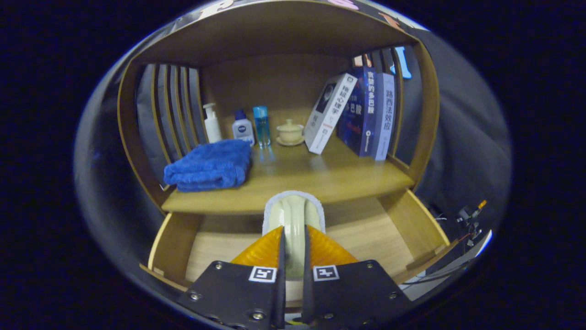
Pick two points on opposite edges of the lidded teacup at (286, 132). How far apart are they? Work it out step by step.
Actual size ≈ 6.9 cm
Endpoints: (278, 132), (302, 132)
Apparent size = 302 - 278 = 24 px
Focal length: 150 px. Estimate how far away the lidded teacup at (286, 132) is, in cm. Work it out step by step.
Depth = focal length · actual size / apparent size = 150 · 6.9 / 24 = 43.1 cm
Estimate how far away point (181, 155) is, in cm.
30.5
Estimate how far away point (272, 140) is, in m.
0.50
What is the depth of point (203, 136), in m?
0.42
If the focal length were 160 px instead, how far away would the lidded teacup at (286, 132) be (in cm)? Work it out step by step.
Depth = focal length · actual size / apparent size = 160 · 6.9 / 24 = 46.0 cm
